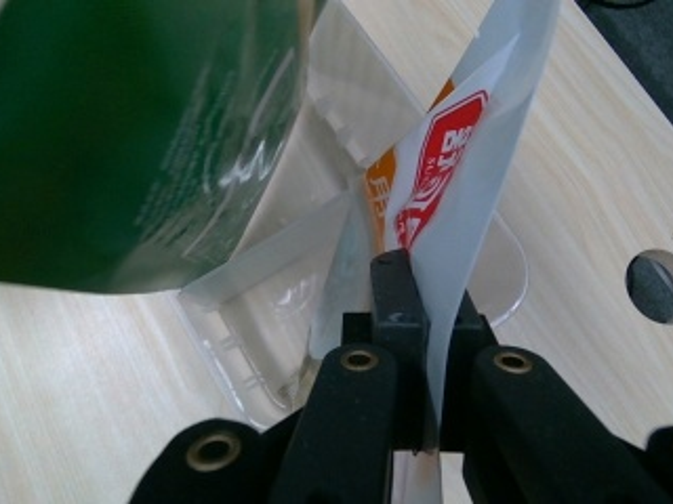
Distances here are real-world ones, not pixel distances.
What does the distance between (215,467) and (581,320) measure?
0.279 m

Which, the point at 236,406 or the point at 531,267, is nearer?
the point at 236,406

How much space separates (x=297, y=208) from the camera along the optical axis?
0.292 m

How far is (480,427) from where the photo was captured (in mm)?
69

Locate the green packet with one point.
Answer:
(116, 137)

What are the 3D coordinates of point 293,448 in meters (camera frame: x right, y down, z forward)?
(-0.005, 0.023, 0.054)

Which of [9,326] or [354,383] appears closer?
[354,383]

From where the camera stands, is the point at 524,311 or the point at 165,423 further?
the point at 524,311

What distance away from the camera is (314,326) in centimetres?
26.4

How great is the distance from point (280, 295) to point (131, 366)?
93 millimetres

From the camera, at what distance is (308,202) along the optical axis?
0.294m

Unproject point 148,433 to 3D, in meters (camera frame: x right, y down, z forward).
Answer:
(-0.103, 0.100, 0.256)

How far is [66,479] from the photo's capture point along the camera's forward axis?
250mm

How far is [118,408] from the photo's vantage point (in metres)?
0.259

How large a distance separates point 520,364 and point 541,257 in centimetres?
24.0

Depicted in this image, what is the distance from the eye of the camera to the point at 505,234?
0.198 meters

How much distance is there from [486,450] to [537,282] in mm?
240

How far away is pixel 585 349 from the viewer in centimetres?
27.2

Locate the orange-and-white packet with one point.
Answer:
(455, 171)
